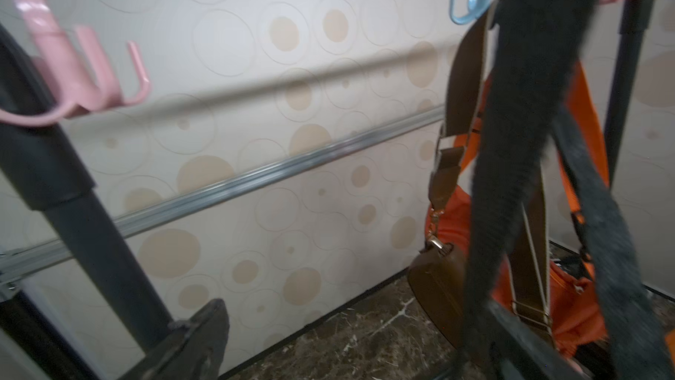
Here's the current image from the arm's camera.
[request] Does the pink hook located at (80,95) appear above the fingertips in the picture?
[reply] Yep.
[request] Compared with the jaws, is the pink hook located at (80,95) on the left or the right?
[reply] It's left for the pink hook located at (80,95).
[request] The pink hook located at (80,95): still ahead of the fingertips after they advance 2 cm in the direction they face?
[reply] yep
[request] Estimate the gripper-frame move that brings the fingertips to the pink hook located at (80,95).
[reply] Go 12.9 cm left, 6.5 cm up and 5.8 cm forward.
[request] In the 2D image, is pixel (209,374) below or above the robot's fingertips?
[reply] Pixel (209,374) appears below the robot's fingertips in the 2D image.
